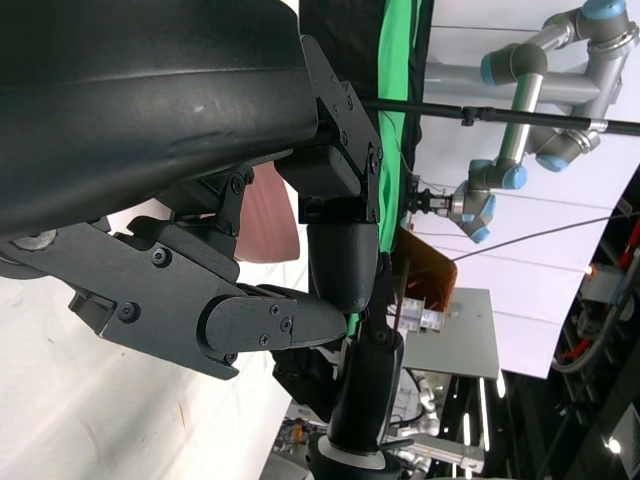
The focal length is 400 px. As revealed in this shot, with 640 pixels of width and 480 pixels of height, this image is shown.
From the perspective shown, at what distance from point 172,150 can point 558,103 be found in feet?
5.952

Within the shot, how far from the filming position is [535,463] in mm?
4583

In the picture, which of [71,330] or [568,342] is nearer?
[71,330]

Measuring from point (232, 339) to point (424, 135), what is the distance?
1885 mm

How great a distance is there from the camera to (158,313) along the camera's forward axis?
0.289 feet

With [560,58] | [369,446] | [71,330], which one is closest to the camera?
[71,330]

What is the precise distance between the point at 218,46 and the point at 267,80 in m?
0.012

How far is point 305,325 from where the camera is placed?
125mm

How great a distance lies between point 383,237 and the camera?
105.4 centimetres

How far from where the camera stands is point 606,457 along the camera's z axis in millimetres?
3529

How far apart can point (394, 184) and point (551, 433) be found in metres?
4.962

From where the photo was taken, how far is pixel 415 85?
1.245m

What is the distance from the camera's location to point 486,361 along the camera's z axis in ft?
4.661

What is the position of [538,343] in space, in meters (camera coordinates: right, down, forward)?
(1.254, 0.609, 2.315)

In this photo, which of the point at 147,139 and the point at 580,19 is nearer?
the point at 147,139

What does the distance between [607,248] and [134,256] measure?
5151mm

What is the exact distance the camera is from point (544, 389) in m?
5.033

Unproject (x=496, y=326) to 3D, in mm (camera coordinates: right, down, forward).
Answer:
(1017, 514, 2346)

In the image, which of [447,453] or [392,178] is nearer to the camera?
[392,178]

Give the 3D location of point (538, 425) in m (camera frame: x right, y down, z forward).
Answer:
(2.560, 2.230, 4.714)

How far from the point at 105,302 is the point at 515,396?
6415 millimetres

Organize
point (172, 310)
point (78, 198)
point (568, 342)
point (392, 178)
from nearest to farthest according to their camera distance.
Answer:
point (78, 198) < point (172, 310) < point (392, 178) < point (568, 342)

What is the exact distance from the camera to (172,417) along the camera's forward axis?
36.7cm
